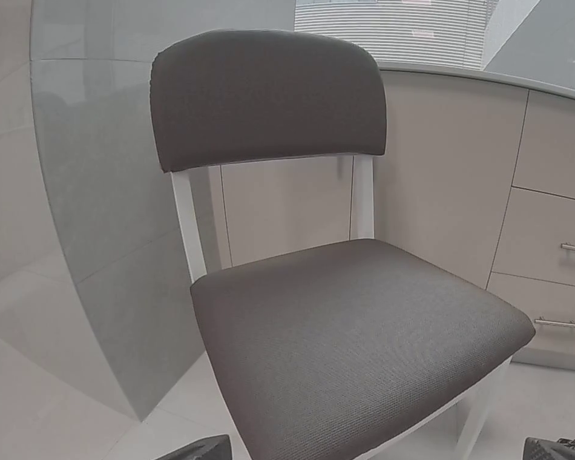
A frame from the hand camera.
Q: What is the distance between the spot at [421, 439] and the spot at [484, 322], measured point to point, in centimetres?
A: 47.8 centimetres
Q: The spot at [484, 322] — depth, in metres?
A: 0.307 metres
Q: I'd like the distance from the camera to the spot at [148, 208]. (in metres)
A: 0.741 metres
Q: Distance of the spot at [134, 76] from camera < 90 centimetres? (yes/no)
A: yes
